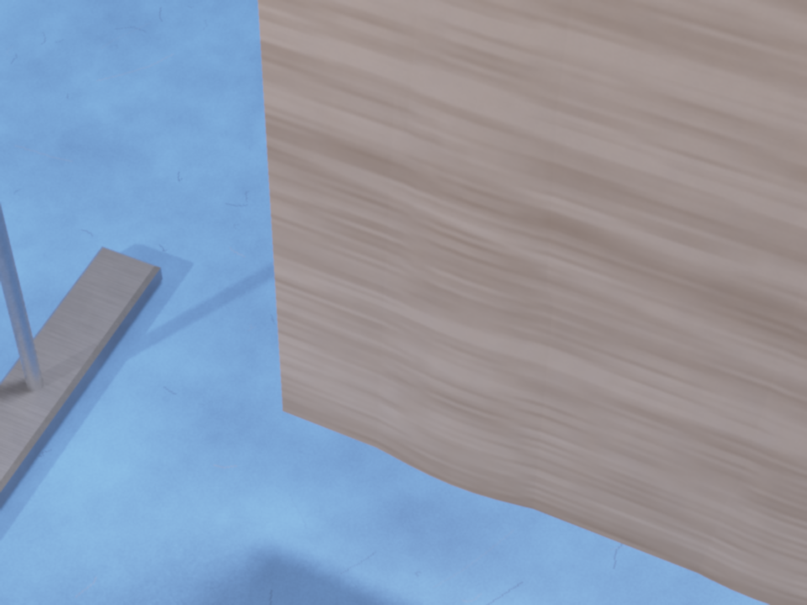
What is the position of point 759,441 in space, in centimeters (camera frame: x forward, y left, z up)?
(55.4, -11.0, -4.3)

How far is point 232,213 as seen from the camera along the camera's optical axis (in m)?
0.83

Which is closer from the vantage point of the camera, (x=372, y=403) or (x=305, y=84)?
(x=305, y=84)

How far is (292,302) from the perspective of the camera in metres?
0.61

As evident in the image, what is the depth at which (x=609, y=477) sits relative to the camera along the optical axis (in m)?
0.60

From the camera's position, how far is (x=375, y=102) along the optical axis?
52.1cm

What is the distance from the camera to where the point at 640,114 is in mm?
480

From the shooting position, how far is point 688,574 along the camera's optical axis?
0.71 metres

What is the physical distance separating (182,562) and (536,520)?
142mm

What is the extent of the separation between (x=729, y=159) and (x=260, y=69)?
0.45 m

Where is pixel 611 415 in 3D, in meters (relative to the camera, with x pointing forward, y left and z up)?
(0.577, -0.067, -0.036)

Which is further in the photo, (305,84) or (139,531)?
(139,531)

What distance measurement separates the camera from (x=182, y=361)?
772mm

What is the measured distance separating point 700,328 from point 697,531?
100mm

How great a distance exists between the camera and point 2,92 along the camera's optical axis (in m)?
0.88

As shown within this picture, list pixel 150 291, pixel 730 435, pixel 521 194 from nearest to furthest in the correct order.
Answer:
1. pixel 521 194
2. pixel 730 435
3. pixel 150 291

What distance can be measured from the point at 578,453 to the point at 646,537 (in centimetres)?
4.3

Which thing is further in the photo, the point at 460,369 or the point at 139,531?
the point at 139,531

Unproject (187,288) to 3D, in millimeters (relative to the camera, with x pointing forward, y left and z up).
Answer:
(798, 96, 6)

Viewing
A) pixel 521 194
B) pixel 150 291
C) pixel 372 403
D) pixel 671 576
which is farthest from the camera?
pixel 150 291

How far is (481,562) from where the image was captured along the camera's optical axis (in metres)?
0.71

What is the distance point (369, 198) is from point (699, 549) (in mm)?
169

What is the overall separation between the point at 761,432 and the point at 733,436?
1.0cm
